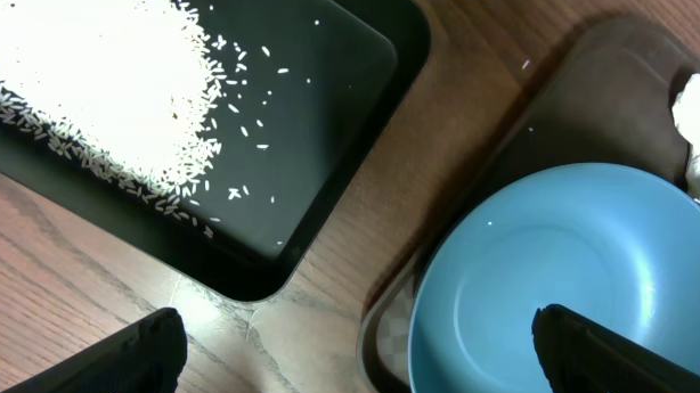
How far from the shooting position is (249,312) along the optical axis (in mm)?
242

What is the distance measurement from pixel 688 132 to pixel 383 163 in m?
0.21

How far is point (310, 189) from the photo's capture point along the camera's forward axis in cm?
23.3

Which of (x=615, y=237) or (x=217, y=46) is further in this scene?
(x=615, y=237)

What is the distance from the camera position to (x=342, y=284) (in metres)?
0.24

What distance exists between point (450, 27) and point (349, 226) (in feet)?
0.47

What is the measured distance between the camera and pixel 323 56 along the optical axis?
8.92 inches

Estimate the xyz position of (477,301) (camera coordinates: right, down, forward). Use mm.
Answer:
(86, 71, 248)

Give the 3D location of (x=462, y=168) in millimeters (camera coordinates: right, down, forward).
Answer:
(74, -19, 242)

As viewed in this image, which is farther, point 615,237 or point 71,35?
point 615,237

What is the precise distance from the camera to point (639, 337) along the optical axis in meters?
0.25

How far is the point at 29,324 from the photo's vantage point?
23.3cm

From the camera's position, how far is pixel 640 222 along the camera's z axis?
0.23m

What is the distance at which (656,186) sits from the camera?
0.20 metres

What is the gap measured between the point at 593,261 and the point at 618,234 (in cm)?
2.4

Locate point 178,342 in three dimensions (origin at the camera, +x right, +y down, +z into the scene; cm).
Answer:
(-4.5, 3.8, 9.7)

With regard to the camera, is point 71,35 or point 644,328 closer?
point 71,35

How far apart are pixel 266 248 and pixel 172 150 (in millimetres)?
82

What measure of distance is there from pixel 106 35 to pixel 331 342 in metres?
0.23

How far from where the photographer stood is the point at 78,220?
23.0 centimetres

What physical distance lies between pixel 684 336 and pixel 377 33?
0.903 ft
